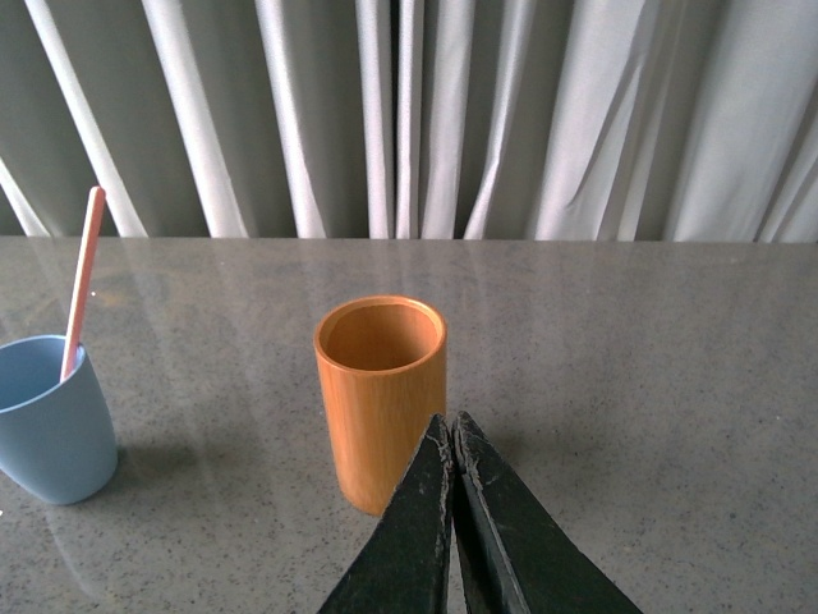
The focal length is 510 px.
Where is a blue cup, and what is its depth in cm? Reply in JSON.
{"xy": [58, 444], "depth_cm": 32.2}
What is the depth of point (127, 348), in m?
0.513
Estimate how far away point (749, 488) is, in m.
0.357
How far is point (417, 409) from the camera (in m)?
0.292
